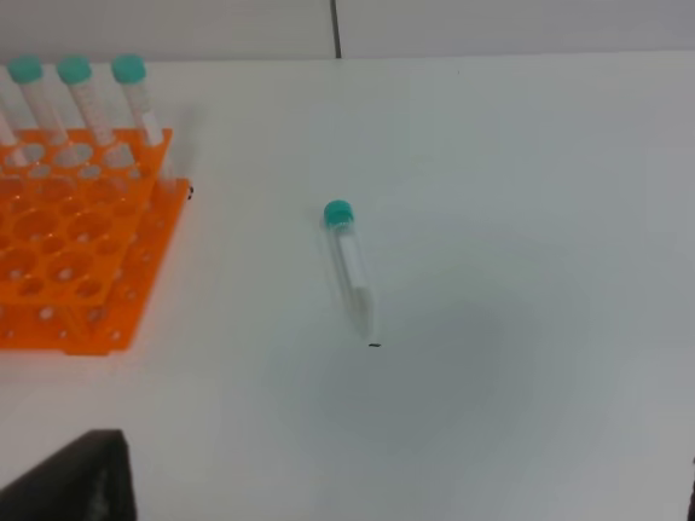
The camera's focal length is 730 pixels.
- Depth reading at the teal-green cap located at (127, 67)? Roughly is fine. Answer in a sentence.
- The z-distance from the camera to the teal-green cap located at (127, 67) is 19 inches.
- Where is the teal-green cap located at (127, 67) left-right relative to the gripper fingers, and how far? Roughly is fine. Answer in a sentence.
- The lateral shift required before the jaws line up with the teal-green cap located at (127, 67) is 7 inches left.
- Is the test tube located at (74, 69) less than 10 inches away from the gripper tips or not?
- No.
